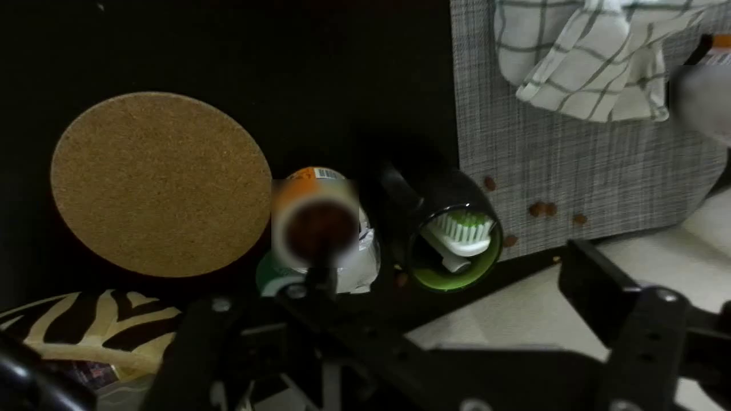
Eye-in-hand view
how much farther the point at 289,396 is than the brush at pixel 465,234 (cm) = 17.3
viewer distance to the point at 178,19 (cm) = 32.9
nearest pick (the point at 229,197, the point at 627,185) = point at 229,197
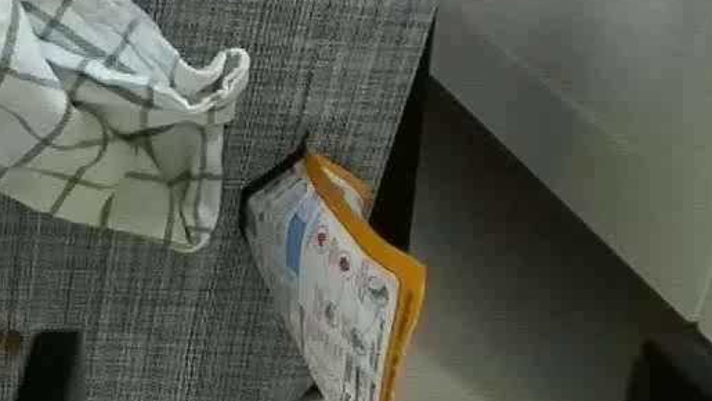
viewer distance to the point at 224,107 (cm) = 52.1
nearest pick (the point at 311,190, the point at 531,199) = point at 311,190
